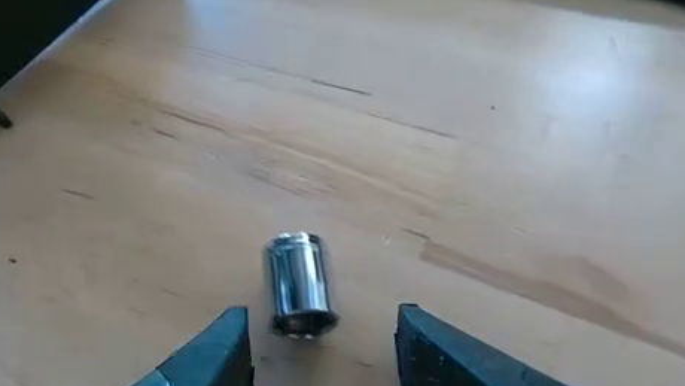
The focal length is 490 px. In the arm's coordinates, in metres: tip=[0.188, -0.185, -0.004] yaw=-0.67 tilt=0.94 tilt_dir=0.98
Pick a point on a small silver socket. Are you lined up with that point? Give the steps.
Small silver socket: at (298, 283)
Going straight down, the gripper lands at: (328, 336)
Offset right in the picture ≈ -0.006 m
Offset up in the picture ≈ 0.009 m
Picture right, in the arm's axes = (cos(yaw), sin(yaw)) = (cos(-0.67), sin(-0.67)) = (0.784, -0.621)
Picture up, in the arm's axes = (-sin(yaw), cos(yaw)) = (0.621, 0.784)
Move = offset right × picture right + offset up × picture up = -0.006 × (0.784, -0.621) + 0.009 × (0.621, 0.784) = (0.001, 0.011) m
Goal = tip + move = (0.188, -0.185) + (0.001, 0.011) = (0.189, -0.174) m
Distance to move = √(0.001² + 0.011²) = 0.011 m
Lined up (within 0.02 m)? 0.011 < 0.02, so yes
